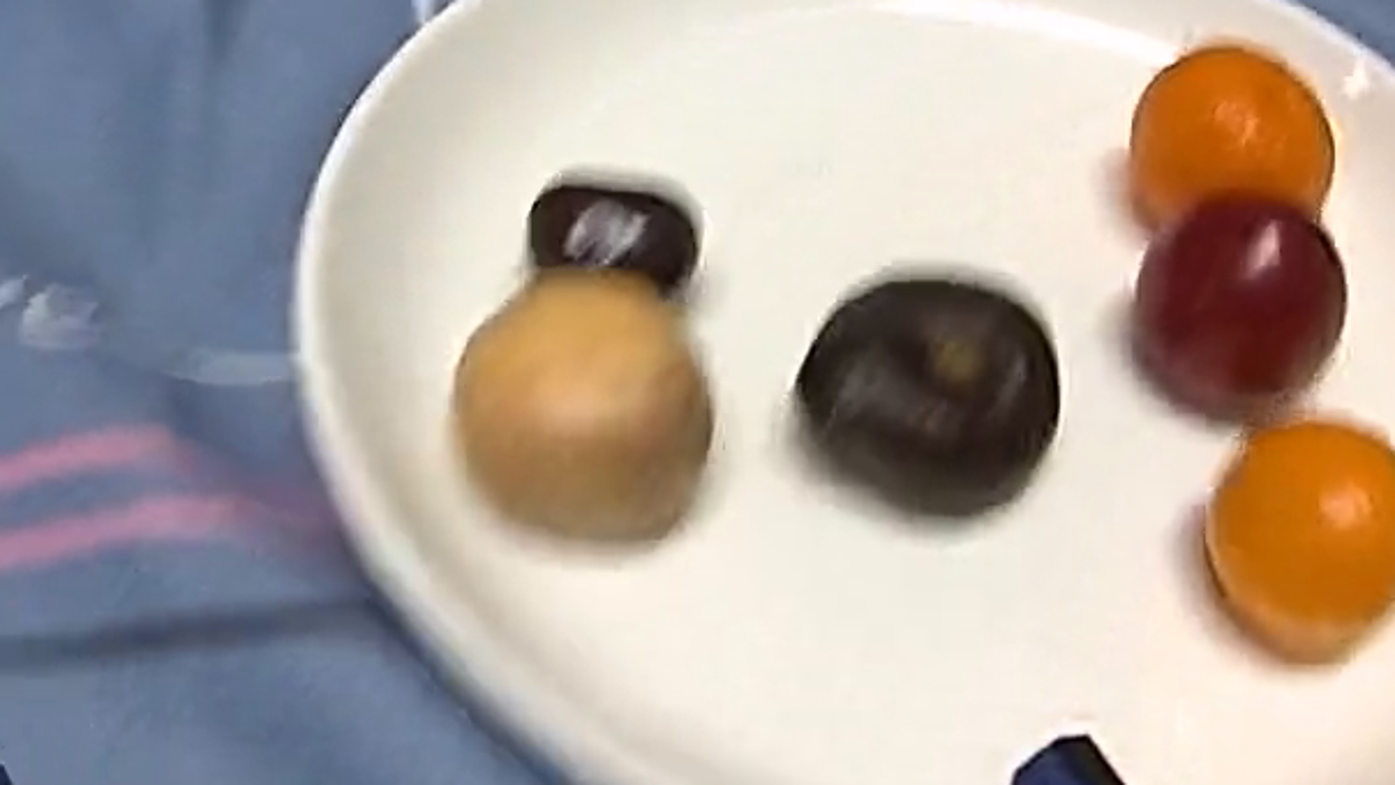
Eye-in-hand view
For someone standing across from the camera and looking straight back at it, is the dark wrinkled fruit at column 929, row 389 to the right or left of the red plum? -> Right.
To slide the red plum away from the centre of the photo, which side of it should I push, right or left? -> Left.
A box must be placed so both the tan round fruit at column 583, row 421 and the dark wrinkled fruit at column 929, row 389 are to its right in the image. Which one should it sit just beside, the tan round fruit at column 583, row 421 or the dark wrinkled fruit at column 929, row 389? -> The tan round fruit.
